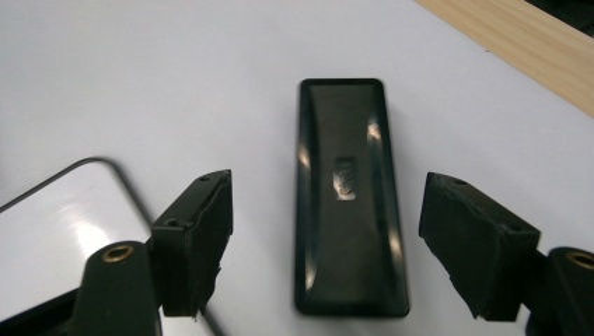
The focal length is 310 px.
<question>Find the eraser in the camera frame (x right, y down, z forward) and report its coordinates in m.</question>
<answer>0.025, 0.020, 0.140</answer>
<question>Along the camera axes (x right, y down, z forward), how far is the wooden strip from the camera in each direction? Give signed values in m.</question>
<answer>0.159, -0.090, 0.217</answer>
